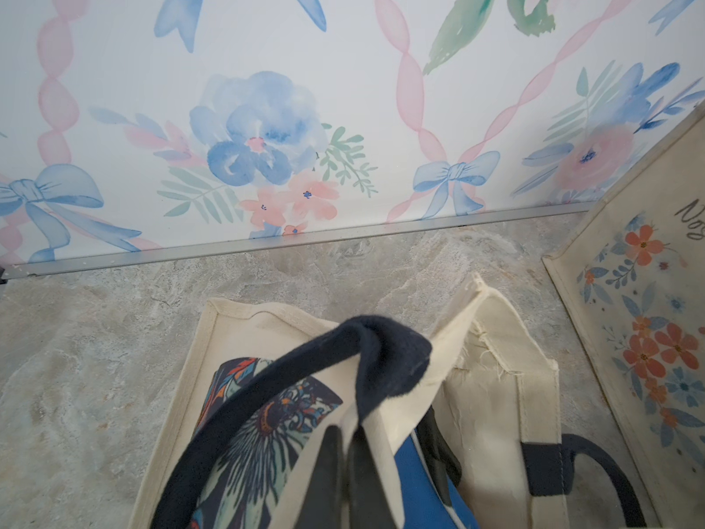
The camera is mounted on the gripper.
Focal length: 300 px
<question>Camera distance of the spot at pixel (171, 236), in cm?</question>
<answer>~42.9 cm</answer>
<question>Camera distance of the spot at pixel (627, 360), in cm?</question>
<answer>~35.3 cm</answer>
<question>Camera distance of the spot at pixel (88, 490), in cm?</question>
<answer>~26.4 cm</answer>
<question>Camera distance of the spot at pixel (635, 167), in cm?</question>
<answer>~35.3 cm</answer>
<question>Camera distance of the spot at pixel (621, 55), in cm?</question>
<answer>~39.6 cm</answer>
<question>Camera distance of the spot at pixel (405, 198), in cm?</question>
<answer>~49.0 cm</answer>
